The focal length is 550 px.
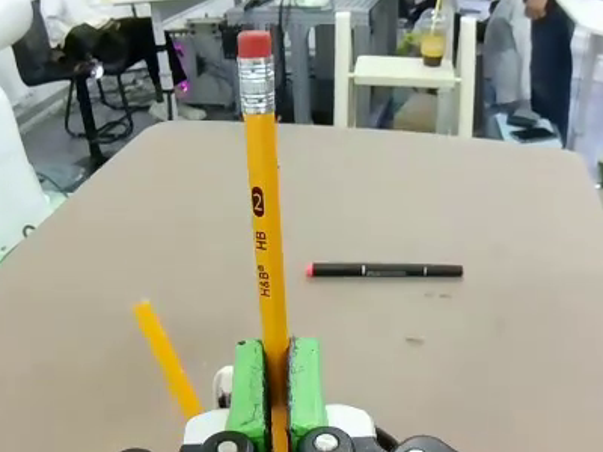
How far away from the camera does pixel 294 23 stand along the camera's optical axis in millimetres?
2111

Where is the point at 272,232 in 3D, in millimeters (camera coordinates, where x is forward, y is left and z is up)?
(122, 7, -1)

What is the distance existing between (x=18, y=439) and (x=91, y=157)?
2352 millimetres

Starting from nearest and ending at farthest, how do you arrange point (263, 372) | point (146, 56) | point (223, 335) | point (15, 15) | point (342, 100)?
point (263, 372) < point (223, 335) < point (15, 15) < point (342, 100) < point (146, 56)

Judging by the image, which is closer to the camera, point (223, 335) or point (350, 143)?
point (223, 335)

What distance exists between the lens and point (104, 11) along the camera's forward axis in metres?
2.331

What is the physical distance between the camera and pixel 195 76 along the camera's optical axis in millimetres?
2937

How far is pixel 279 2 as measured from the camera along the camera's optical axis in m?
2.162

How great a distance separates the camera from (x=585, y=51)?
4.823 feet

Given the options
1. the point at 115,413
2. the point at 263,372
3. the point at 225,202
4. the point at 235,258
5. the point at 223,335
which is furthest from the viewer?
the point at 225,202

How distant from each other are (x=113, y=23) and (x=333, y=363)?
7.498 feet

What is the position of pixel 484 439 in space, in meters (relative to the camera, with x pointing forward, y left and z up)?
(0.311, -0.116, -0.132)

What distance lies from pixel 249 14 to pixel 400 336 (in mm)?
2049

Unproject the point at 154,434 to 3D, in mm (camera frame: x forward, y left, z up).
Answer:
(326, 94, -135)

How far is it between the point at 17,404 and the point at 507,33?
3.131 meters

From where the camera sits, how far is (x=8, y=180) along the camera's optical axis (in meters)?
0.699

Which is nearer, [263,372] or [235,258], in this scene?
[263,372]

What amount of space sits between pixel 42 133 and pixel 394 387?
3137mm

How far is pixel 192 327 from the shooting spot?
0.411 m

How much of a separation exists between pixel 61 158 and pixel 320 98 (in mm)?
1350

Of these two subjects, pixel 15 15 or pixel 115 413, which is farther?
pixel 15 15

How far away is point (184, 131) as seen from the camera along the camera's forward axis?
2.406 feet

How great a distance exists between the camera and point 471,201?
21.58 inches
